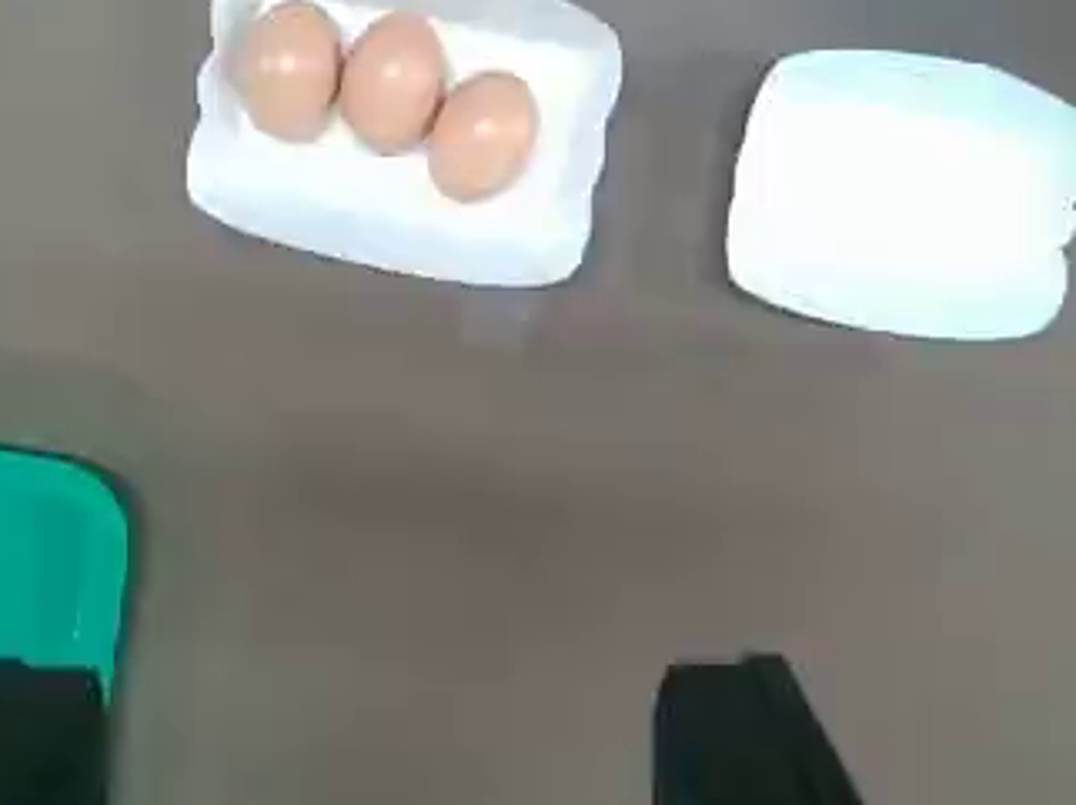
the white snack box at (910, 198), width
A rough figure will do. About 6 inches.
